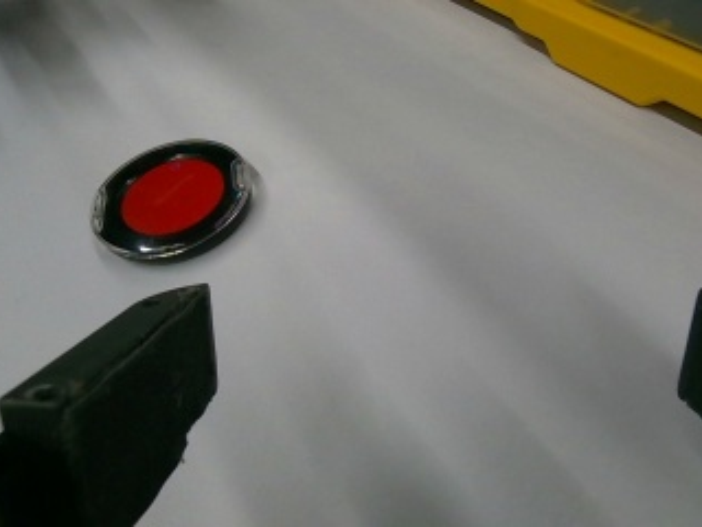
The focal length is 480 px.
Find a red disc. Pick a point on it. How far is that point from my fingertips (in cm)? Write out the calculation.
Where the fingertips would meet: at (435, 300), depth ≈ 11.2 cm
Red disc: at (174, 194), depth ≈ 18.5 cm
Forward = object depth - fingertip depth = 18.5 - 11.2 = 7.3 cm
Right of the fingertips ≈ -9.6 cm
Down from the fingertips ≈ -3.6 cm
Straight-line distance = √(forward² + right² + down²) = √(7.3² + (-9.6)² + (-3.6)²) = 12.6 cm
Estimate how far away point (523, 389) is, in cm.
13.9
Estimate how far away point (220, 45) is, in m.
0.27
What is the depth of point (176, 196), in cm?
18.4
